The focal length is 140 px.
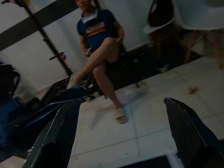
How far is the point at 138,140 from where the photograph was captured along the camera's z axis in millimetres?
1026

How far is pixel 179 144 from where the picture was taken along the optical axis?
85mm

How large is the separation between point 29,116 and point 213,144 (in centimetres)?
16.1

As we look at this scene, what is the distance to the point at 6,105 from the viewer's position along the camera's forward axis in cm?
19.1

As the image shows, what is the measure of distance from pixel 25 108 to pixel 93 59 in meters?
1.015

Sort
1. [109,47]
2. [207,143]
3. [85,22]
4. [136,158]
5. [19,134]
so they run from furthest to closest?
[85,22], [109,47], [136,158], [19,134], [207,143]

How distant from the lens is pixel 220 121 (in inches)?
34.25

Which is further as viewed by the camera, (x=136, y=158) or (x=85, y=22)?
(x=85, y=22)

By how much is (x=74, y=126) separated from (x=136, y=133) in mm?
1081

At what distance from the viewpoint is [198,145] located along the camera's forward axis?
0.067m

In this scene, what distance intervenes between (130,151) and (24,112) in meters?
0.978

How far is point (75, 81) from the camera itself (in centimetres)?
121.8

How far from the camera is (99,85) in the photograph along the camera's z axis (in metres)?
1.257

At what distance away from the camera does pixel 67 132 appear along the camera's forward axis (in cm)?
8.0

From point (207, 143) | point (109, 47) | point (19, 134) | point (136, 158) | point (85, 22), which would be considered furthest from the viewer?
point (85, 22)

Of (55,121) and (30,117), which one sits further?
(30,117)

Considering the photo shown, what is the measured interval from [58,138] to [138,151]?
1022 mm

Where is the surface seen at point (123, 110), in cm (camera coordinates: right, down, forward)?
(11.2, 26.7, 133.1)

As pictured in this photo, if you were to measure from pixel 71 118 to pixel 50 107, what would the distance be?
0.295 feet

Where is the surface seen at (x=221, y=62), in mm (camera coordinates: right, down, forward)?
(935, -165, 1211)

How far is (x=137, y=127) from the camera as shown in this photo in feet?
3.689

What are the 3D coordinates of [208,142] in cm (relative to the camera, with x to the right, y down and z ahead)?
(4.4, 2.8, 6.5)

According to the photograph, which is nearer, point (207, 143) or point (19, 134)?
point (207, 143)
